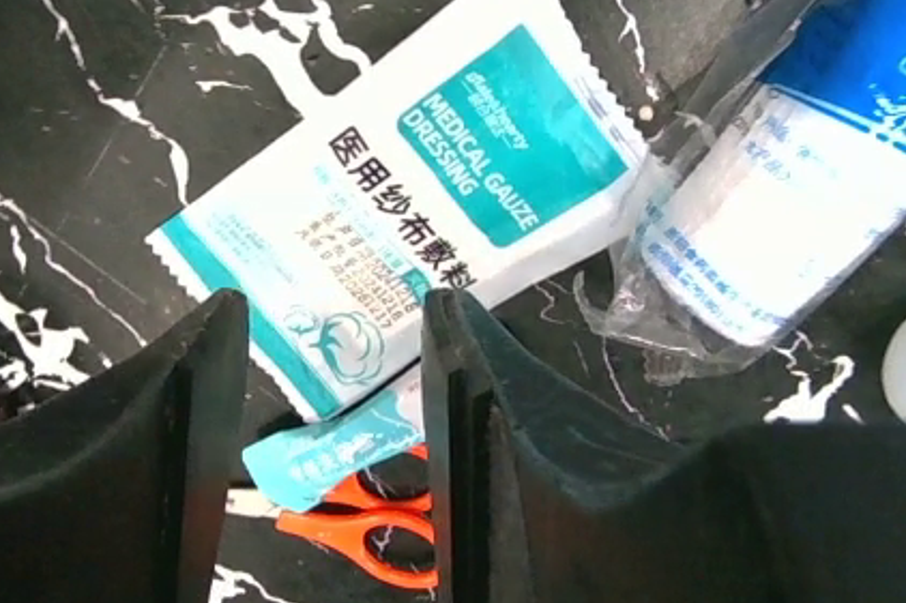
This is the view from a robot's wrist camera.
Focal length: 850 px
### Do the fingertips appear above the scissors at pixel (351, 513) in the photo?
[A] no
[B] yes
[B] yes

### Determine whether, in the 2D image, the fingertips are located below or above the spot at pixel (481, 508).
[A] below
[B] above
[B] above

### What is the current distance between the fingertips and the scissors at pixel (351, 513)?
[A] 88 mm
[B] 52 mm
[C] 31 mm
[A] 88 mm

